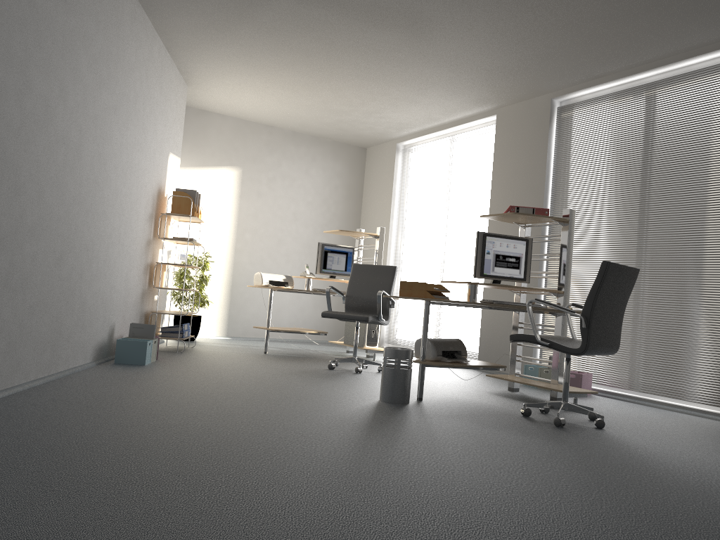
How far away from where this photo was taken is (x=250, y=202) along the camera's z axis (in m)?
8.57

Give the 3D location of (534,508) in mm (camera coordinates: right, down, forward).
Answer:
(622, 847, 2219)

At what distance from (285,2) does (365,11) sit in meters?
0.64

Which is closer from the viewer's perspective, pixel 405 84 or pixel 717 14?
pixel 717 14

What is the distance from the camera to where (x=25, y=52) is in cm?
332

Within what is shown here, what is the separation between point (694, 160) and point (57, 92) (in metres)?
4.82

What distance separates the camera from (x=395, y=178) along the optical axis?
8.86 metres

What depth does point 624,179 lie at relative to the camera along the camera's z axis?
572cm

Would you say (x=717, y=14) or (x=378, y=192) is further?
(x=378, y=192)

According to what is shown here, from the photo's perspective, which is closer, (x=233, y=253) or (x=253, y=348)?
(x=253, y=348)

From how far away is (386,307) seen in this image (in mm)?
6135

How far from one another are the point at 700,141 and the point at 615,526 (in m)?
4.10

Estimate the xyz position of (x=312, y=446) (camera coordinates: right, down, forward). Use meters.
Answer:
(-0.22, 0.80, 2.85)

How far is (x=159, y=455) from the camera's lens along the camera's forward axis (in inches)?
97.9

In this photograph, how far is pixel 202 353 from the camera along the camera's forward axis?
6.34 meters

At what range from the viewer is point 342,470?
8.16 feet

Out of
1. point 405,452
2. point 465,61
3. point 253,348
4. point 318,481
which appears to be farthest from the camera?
point 253,348

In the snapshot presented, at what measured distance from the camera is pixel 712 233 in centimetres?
499

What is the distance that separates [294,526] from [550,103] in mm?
5687

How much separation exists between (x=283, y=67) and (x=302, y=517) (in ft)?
17.6

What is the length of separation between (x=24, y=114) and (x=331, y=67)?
139 inches

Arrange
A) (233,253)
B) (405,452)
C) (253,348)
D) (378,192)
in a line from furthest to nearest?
(378,192) > (233,253) > (253,348) > (405,452)

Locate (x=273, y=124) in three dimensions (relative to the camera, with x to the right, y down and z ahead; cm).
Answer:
(-119, -202, 862)
